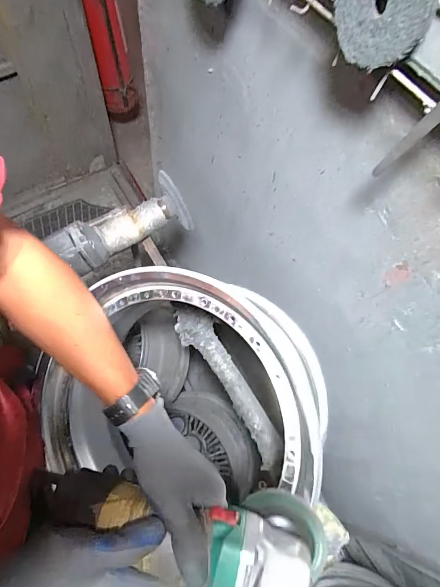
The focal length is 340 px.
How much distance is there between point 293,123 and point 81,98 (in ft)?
3.832

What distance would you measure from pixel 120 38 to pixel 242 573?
1532 mm

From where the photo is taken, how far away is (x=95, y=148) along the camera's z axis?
1.449 metres

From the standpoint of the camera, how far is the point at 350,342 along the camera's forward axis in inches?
26.05

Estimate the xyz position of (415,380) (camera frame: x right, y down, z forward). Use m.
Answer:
(0.302, 0.137, 0.569)

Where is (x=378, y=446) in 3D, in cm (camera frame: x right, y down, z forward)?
(31.4, 31.1, 72.6)

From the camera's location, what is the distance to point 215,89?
24.34 inches

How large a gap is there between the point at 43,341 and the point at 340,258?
445 millimetres

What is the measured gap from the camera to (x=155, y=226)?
0.671m

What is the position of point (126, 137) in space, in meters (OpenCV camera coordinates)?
(-0.479, -0.771, 1.625)

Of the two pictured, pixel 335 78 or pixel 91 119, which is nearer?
pixel 335 78

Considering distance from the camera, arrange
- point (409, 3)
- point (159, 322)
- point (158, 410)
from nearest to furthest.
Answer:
point (409, 3) < point (158, 410) < point (159, 322)

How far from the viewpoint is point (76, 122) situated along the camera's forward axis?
4.450 feet

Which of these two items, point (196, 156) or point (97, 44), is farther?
point (97, 44)

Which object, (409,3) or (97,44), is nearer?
(409,3)

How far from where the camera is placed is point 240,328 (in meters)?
0.447

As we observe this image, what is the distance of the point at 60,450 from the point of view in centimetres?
51.1

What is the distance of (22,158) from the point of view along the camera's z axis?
1.337 metres

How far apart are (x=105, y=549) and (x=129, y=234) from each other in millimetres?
505

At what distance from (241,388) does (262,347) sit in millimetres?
197

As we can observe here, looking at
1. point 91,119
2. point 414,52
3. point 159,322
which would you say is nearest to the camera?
point 414,52

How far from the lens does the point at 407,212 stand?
43.1 cm

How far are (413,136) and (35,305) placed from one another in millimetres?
384
